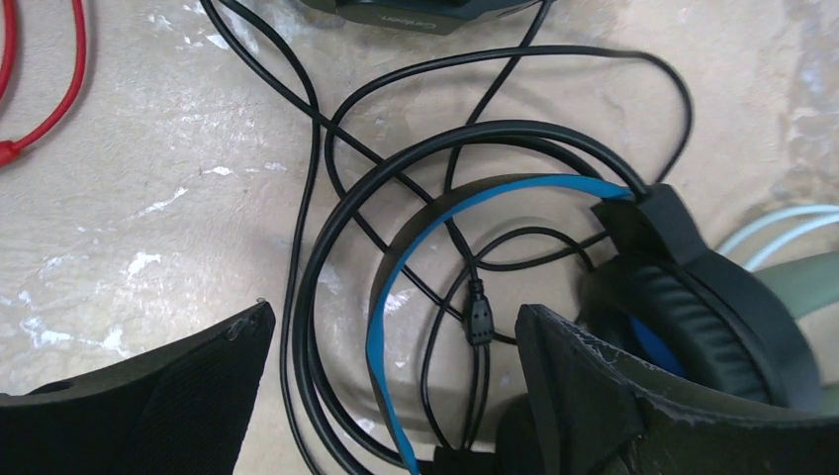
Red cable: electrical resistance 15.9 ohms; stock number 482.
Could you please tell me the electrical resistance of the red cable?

The red cable's electrical resistance is 15.9 ohms.

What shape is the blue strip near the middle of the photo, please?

A curved arc

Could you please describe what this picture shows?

A pair of black headphones with a blue inner headband lies among tangled cables on a worn, pale surface, with two dark gripper fingers in the foreground.

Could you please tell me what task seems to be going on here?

Reaching to pick up headphones

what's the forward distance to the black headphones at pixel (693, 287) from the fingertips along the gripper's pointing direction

approx. 2.0 centimetres

